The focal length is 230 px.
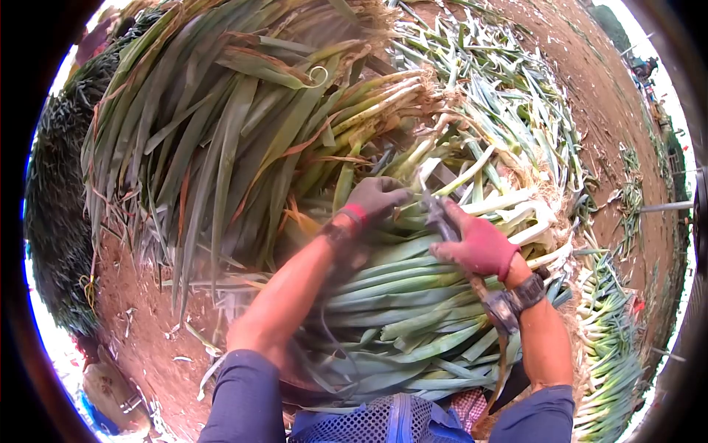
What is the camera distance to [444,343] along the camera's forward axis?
13.06 inches

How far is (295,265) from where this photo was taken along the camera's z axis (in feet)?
0.928

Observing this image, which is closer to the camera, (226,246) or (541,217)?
(226,246)

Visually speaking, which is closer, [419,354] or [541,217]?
[419,354]

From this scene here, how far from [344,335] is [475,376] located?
0.851ft

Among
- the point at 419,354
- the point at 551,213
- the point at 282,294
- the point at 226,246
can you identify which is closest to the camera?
the point at 282,294

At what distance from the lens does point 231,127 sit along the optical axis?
275mm

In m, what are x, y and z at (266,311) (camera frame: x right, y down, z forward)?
(-0.121, 0.102, 0.234)

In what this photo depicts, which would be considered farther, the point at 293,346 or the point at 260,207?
the point at 260,207

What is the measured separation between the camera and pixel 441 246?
318mm

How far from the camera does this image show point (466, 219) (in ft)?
1.019

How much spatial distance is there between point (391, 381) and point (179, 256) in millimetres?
421

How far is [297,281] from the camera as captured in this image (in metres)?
0.270

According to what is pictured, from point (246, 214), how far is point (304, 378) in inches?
11.58

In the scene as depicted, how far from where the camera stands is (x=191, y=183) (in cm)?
27.6

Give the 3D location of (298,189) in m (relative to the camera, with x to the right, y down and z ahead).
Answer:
(-0.136, -0.068, 0.416)

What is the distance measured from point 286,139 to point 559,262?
67.6 cm

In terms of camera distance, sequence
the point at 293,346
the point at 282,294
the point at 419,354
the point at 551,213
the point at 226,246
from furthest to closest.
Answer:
the point at 551,213 > the point at 226,246 > the point at 419,354 > the point at 293,346 > the point at 282,294

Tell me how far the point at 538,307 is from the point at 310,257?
12.59 inches

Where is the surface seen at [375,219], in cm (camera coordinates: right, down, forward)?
(0.9, -0.8, 35.8)

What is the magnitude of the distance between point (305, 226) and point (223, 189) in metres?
0.158

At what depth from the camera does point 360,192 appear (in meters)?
0.372

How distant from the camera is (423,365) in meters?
0.332
